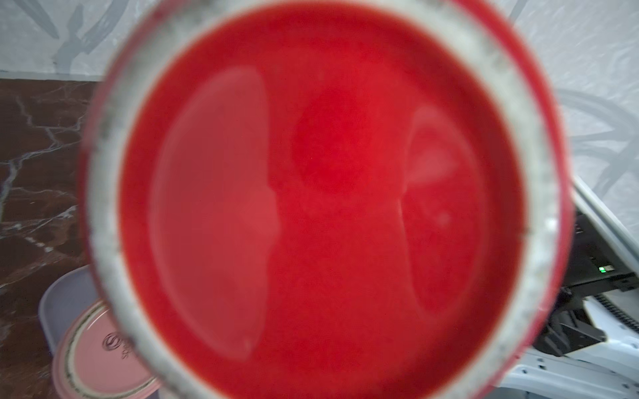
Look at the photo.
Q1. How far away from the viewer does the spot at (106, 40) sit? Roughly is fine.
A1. 39 cm

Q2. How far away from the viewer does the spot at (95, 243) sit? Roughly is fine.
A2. 5 cm

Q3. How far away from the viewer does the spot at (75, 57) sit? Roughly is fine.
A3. 38 cm

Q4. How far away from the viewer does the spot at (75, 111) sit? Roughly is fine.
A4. 35 cm

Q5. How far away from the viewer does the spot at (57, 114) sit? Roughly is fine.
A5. 34 cm

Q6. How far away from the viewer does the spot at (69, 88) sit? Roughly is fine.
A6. 37 cm

